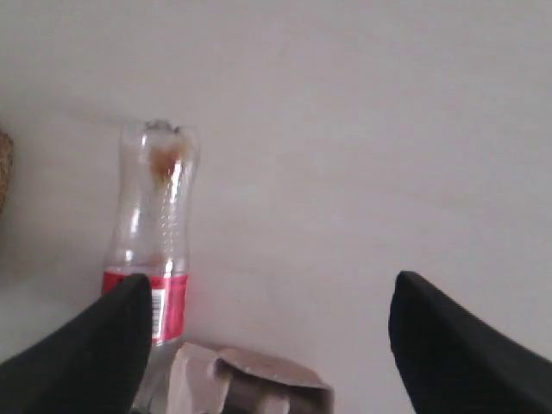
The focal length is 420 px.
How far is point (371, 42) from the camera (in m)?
0.385
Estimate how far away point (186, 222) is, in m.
0.361
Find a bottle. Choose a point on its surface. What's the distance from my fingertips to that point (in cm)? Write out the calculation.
Where the fingertips would meet: pixel (272, 302), depth ≈ 12.0 cm
Bottle: pixel (158, 153), depth ≈ 36.6 cm
Forward = object depth − fingertip depth = 36.6 − 12.0 = 24.6 cm
Right of the fingertips ≈ -10.0 cm
Down from the fingertips ≈ -6.3 cm
Distance = √(forward² + right² + down²) = √(24.6² + (-10.0)² + (-6.3)²) = 27.3 cm
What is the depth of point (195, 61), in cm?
37.7
